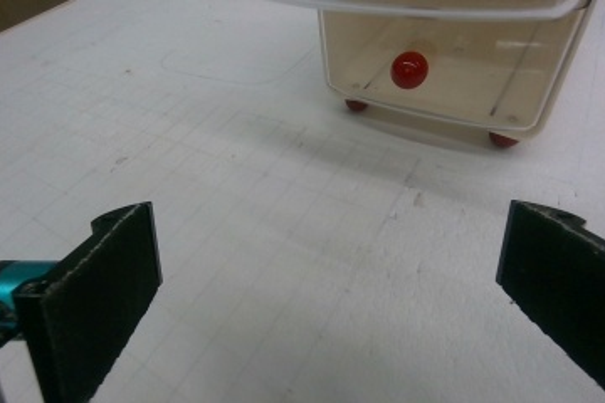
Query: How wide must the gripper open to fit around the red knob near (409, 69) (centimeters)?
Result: Approx. 1.6cm
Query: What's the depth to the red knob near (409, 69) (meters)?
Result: Approx. 0.169m
